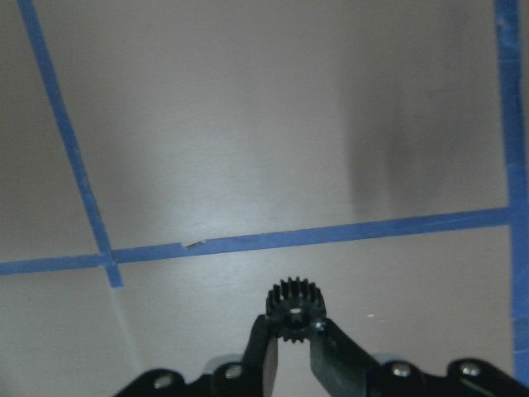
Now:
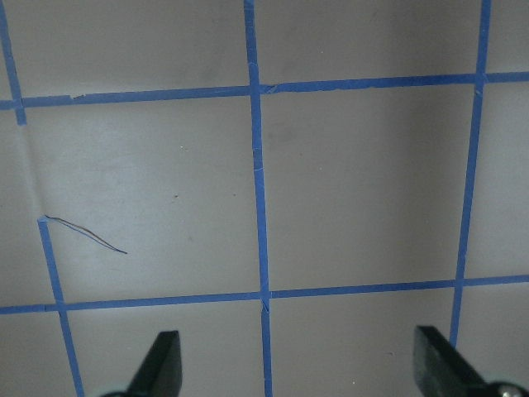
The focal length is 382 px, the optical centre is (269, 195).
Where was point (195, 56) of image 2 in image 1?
[395, 164]
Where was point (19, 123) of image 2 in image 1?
[113, 285]
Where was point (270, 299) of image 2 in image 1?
out of view
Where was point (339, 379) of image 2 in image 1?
out of view
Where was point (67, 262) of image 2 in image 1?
out of view
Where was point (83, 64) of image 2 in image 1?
[199, 195]
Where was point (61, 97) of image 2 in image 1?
[168, 246]
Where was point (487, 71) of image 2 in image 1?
out of view
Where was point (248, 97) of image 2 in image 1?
[506, 228]
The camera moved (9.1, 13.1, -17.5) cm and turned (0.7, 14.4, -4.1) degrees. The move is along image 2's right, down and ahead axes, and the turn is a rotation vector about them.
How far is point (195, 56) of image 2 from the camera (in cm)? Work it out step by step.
Same point in image 1: (395, 164)
Lens distortion: small
Corrected for the turn = (395, 164) rotated by (-0.7, -14.4, 4.1) degrees = (296, 175)
Parallax in y = 175 - 56 = 119 px
Pixels from centre = 175 - 195 = -20 px
Depth = (focal length * move down - pixels from centre * move ahead) / parallax = (382 * 13.1 - (-20) * (-17.5)) / 119 = (5004.2 - 350) / 119 = 4654.2 / 119 = 39.1 cm
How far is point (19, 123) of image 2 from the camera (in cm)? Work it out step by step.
Same point in image 1: (113, 285)
Lens distortion: small
Corrected for the turn = (113, 285) rotated by (-0.7, -14.4, 4.1) degrees = (-23, 287)
Parallax in y = 287 - 123 = 164 px
Pixels from centre = 287 - 195 = 92 px
Depth = (focal length * move down - pixels from centre * move ahead) / parallax = (382 * 13.1 - 92 * (-17.5)) / 164 = (5004.2 - (-1610)) / 164 = 6614.2 / 164 = 40.3 cm
